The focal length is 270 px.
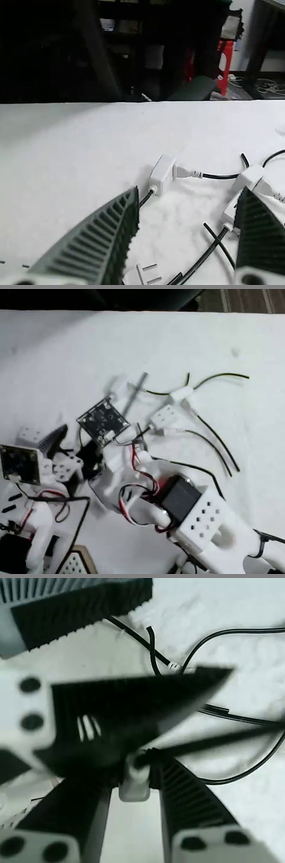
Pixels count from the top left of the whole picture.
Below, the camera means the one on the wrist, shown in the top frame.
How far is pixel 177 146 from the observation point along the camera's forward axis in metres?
0.409

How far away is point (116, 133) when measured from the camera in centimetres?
42.6

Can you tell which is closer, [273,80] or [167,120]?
[167,120]

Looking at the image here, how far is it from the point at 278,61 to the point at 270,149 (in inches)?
87.58

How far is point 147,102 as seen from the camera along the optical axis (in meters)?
0.505

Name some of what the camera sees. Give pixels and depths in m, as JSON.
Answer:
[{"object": "socket", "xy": [161, 173], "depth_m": 0.321}, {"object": "corded plug", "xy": [184, 173], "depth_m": 0.340}, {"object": "loose two-prong plug", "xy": [145, 275], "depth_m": 0.255}]

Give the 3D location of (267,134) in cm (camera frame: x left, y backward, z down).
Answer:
(-21.3, -44.9, -1.4)

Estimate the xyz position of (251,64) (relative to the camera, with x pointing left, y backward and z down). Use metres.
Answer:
(-0.978, -2.374, -0.701)

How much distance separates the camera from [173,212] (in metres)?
0.313

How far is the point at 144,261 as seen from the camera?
0.265 meters

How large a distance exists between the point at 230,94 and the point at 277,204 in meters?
2.077

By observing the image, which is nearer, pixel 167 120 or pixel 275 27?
pixel 167 120

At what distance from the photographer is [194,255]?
0.891 ft

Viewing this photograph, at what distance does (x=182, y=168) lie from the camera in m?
0.337

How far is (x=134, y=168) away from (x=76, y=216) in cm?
10.0

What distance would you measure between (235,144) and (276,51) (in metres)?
2.211

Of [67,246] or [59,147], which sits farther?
[59,147]

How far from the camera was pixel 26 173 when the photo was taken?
0.351 m
